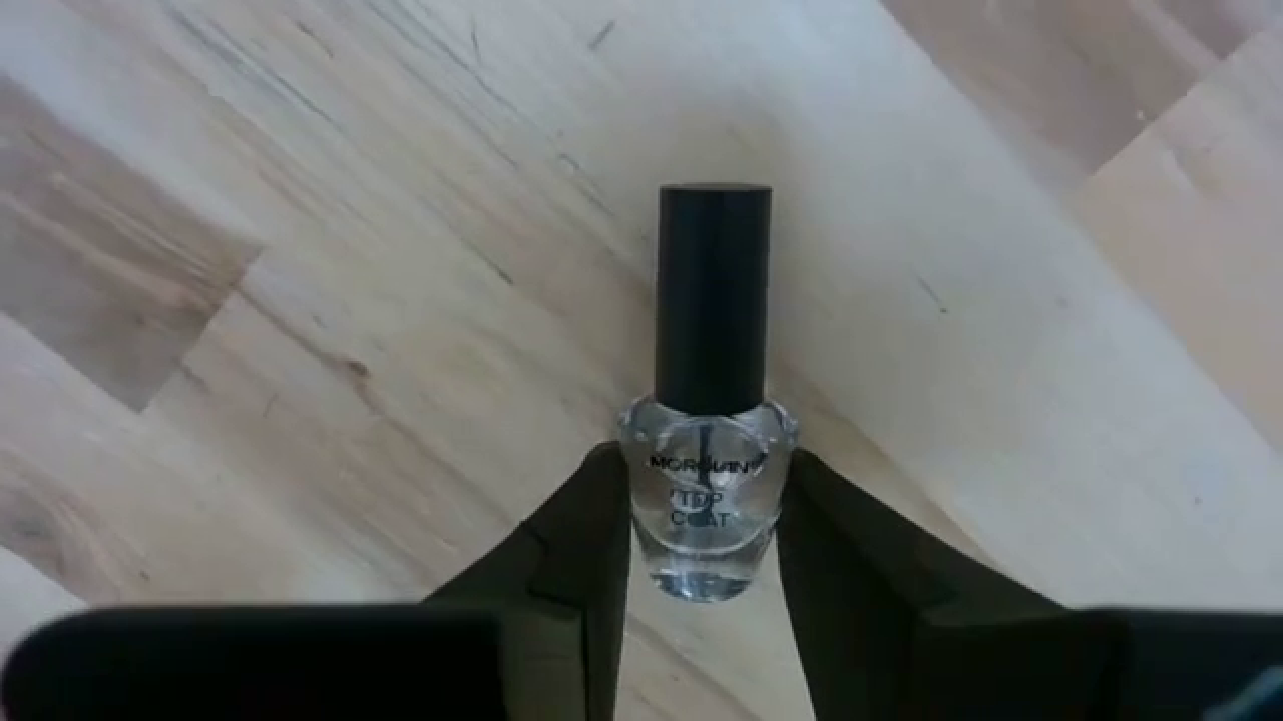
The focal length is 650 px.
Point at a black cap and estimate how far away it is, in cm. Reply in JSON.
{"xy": [714, 217], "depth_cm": 8.3}
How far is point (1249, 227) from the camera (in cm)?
9.5
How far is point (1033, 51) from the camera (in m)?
0.090
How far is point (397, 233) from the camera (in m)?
0.102
